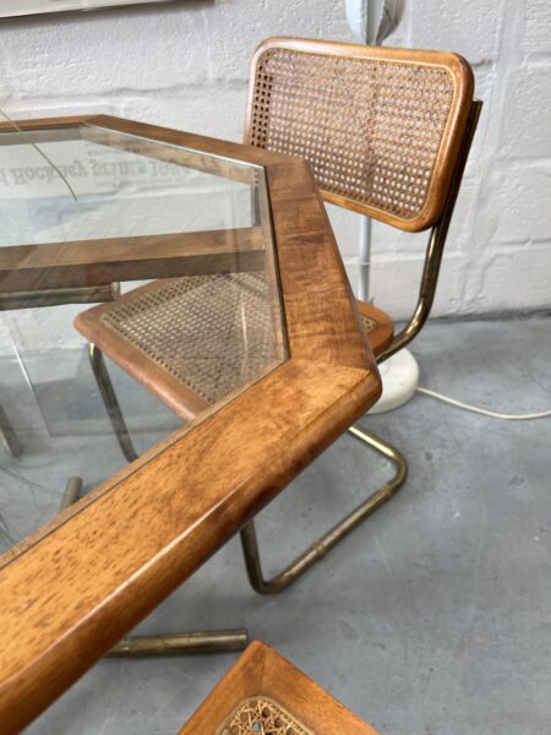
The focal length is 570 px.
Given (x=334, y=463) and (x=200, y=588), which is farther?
(x=334, y=463)

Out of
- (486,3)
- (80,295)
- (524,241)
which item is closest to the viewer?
(80,295)

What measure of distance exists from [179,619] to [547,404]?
100cm

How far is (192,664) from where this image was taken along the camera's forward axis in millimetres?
956

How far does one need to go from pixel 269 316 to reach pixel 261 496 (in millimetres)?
189

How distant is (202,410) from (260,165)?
0.48 metres

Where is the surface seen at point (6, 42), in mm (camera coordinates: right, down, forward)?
(-579, -700, 1235)

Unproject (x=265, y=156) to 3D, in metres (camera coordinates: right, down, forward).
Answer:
(-0.01, -0.29, 0.80)

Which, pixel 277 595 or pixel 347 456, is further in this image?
pixel 347 456

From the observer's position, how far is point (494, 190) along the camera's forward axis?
1485 millimetres

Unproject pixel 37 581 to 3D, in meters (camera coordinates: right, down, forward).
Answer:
(-0.11, 0.10, 0.27)

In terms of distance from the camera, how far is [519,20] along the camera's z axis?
49.6 inches

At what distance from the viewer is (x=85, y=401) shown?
0.47 meters

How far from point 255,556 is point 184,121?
1.01 m

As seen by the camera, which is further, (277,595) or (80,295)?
(277,595)

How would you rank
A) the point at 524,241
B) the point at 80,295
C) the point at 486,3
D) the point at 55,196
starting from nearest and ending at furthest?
the point at 80,295 < the point at 55,196 < the point at 486,3 < the point at 524,241

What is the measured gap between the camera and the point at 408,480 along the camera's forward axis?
1.24m

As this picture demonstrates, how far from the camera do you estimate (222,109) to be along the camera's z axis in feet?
4.42

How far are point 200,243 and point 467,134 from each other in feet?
1.44

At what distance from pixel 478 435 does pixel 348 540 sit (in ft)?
1.42

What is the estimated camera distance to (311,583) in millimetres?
1062

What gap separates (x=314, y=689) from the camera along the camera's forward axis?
22.1 inches

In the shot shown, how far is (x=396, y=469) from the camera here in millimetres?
1264
